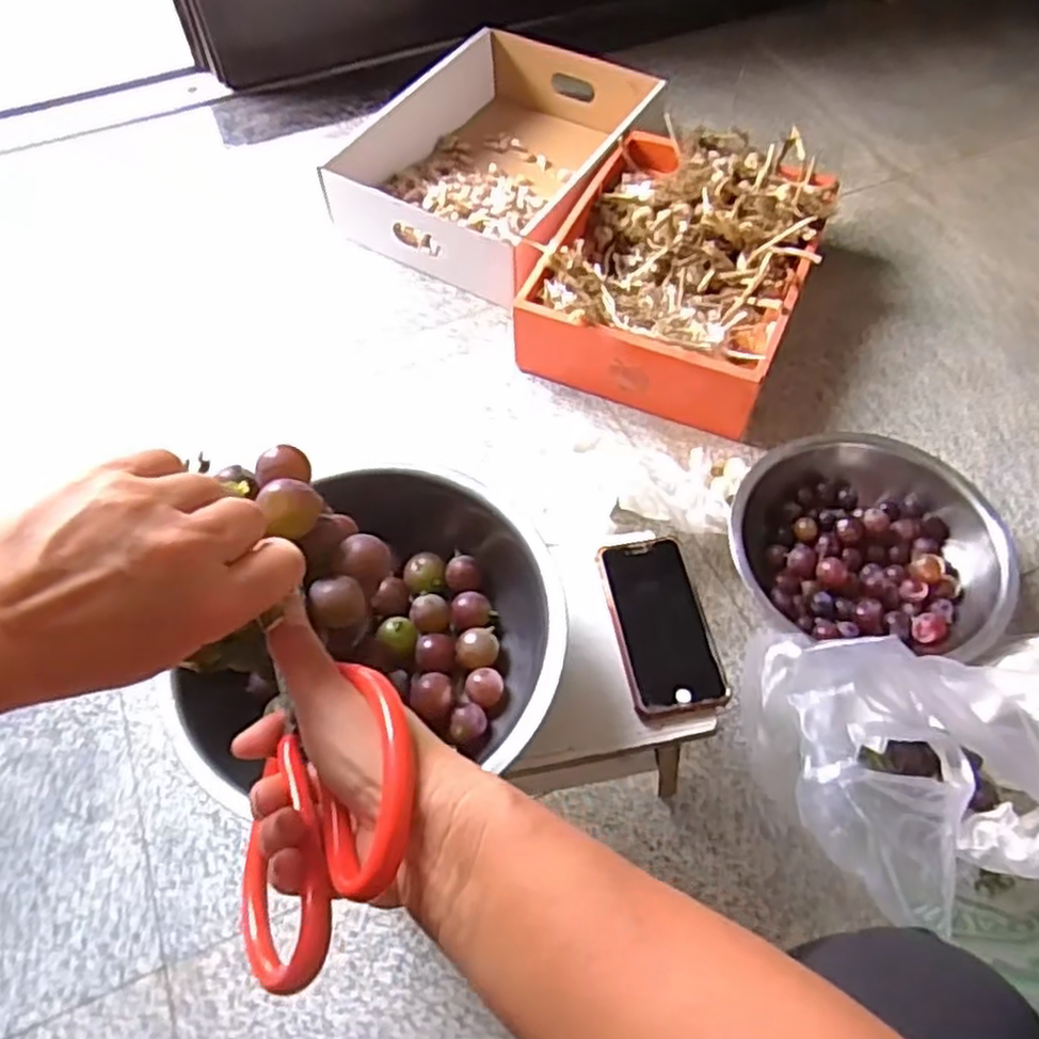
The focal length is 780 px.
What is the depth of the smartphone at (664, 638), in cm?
58.6
